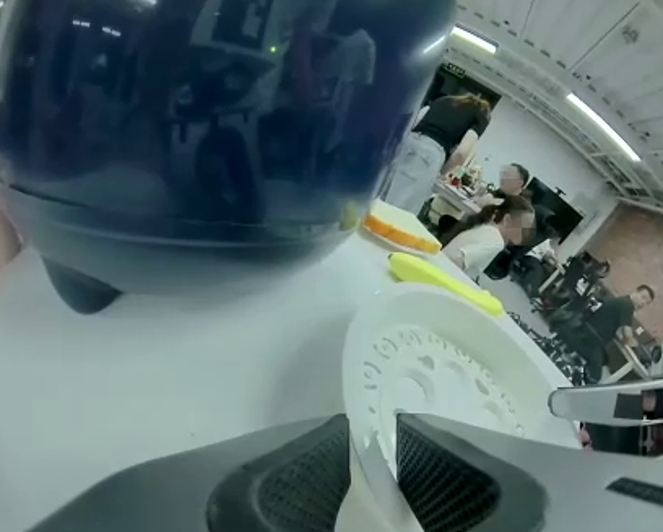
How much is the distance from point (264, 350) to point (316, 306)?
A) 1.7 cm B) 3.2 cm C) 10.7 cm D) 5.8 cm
D)

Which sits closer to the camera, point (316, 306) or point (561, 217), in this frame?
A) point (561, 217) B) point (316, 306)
B)

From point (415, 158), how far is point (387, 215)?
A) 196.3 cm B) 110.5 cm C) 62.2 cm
B)

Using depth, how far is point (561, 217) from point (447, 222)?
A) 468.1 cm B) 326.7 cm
B)

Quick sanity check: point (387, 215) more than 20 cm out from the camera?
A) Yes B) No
A)

